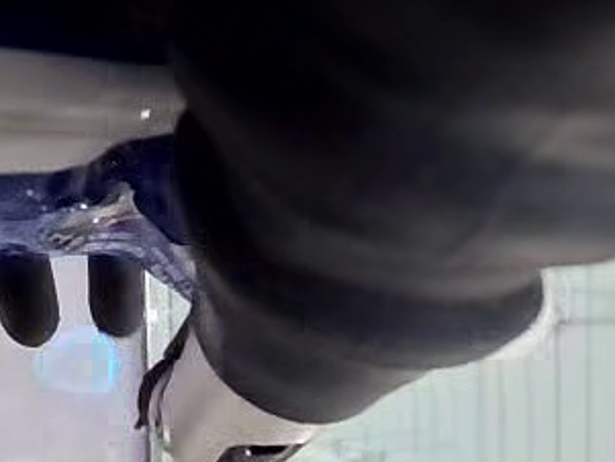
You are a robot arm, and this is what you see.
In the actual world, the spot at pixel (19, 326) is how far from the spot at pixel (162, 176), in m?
~0.131 metres
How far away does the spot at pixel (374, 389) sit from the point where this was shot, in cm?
~7.5 centimetres
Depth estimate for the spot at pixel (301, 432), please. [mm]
~97 millimetres
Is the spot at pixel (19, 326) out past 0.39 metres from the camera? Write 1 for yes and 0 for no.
0
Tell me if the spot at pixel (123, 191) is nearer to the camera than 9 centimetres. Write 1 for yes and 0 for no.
1
